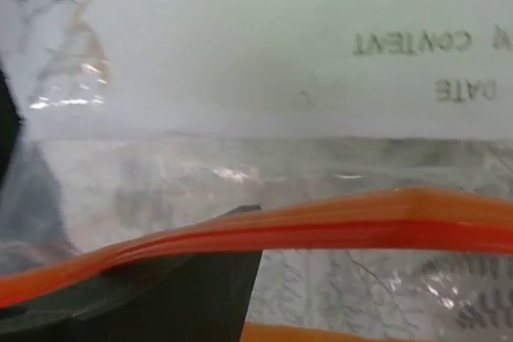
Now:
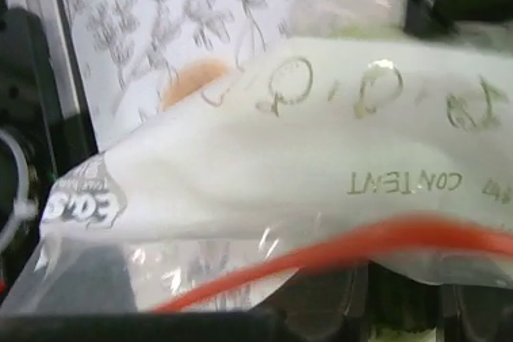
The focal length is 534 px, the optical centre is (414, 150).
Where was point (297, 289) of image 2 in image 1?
on the gripper
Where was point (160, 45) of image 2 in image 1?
out of view
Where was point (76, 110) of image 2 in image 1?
out of view
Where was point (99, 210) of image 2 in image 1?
moved
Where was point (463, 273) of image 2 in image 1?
on the gripper
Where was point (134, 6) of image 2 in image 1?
out of view
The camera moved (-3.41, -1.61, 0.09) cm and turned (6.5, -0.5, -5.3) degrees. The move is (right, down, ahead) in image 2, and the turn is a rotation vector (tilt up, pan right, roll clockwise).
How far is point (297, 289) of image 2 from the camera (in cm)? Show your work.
Match in image 1: it moves with the camera, so can't triangulate
Depth ≈ 8.7 cm
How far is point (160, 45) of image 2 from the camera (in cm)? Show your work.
Match in image 1: out of view, so can't triangulate
Depth ≈ 25.1 cm
